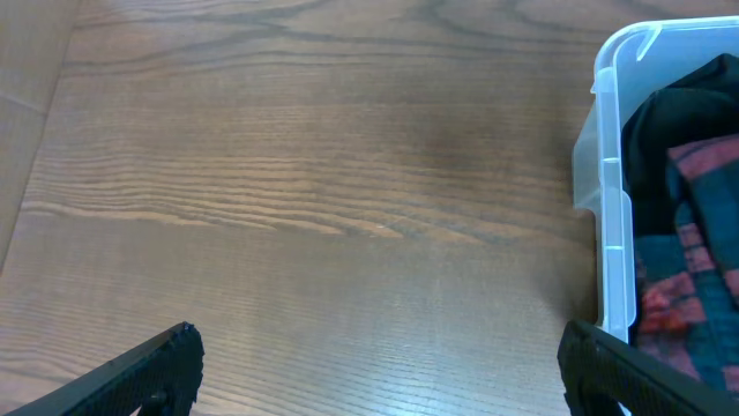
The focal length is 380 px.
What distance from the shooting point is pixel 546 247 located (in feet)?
1.097

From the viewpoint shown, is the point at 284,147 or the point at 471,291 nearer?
the point at 471,291

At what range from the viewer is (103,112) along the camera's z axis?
50.8 cm

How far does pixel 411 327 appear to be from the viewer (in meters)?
0.348

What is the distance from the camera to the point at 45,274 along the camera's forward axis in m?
0.474

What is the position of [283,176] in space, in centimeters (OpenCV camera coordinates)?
(-9.9, -3.6, 41.6)

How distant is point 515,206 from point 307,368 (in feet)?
0.826

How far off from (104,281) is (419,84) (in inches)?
17.17

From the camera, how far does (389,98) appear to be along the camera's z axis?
0.405m

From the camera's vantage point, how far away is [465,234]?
35.5 centimetres

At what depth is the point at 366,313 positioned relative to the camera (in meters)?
0.361

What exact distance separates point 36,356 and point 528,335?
0.561 meters

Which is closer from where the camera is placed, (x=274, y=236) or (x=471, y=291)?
(x=471, y=291)

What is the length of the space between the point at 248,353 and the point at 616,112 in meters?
0.375

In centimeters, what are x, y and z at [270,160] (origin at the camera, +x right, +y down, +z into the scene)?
(-11.5, -5.5, 42.5)

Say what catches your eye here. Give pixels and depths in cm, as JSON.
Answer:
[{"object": "tub", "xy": [611, 208], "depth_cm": 20.7}]

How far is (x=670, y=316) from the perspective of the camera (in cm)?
20.6

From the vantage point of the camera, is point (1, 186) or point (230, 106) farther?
point (1, 186)
